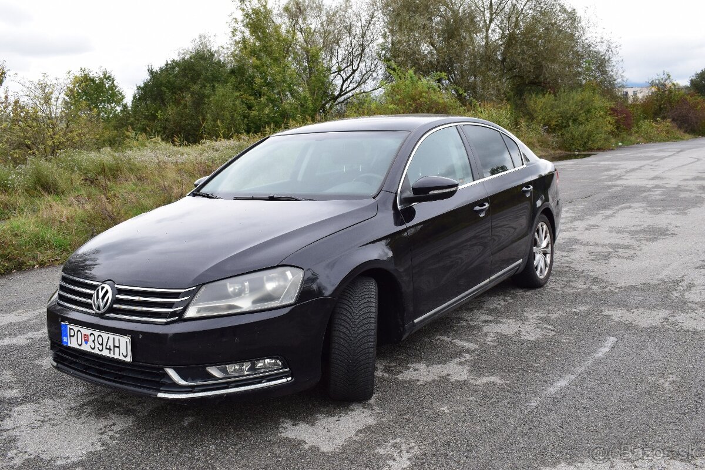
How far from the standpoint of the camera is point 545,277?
5586 mm

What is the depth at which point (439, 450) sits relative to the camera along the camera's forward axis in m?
2.82

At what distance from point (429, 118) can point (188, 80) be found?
35320 mm

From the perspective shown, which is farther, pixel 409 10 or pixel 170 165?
pixel 409 10

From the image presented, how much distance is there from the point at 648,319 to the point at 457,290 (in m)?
1.56

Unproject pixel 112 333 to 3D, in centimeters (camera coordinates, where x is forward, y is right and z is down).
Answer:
(290, -113, 46)

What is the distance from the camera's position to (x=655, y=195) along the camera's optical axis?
36.3 feet

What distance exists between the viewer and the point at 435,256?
3.86 m

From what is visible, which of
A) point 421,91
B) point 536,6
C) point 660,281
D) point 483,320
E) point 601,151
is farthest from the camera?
point 536,6

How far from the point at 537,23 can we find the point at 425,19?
19.9 feet

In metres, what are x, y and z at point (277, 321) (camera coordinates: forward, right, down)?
(2.88, -0.35, 0.40)

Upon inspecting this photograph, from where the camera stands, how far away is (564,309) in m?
4.92

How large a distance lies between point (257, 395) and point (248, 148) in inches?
99.1

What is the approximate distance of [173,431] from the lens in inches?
121

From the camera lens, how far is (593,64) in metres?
35.7

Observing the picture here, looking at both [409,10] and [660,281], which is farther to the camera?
[409,10]

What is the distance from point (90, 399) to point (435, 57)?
95.8 ft

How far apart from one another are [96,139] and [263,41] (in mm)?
19034

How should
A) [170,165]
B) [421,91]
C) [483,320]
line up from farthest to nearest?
[421,91] → [170,165] → [483,320]

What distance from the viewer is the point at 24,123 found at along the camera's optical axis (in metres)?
12.9

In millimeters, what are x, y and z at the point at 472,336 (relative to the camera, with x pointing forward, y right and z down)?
(4367, 851, 722)

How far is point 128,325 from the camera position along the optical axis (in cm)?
286

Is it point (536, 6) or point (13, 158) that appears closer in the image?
point (13, 158)
